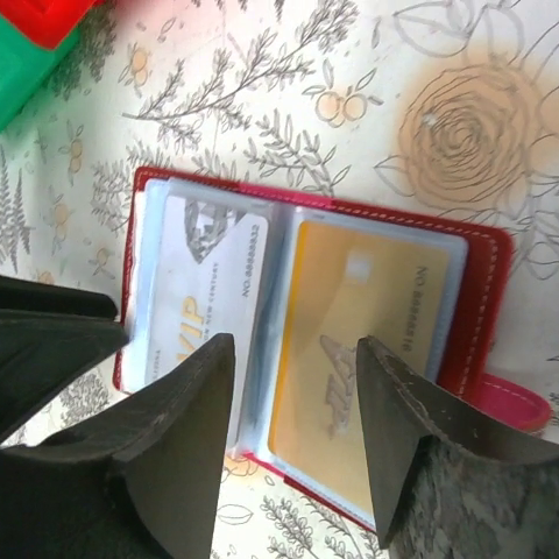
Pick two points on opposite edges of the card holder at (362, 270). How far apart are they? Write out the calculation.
Actual size ≈ 10.1 cm
Edges: (306, 492), (358, 204)
Size in pixels = √((358 - 306)² + (492 - 204)²) = 293 px
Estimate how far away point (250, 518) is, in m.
0.201
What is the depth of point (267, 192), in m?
0.186
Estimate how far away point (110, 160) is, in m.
0.240
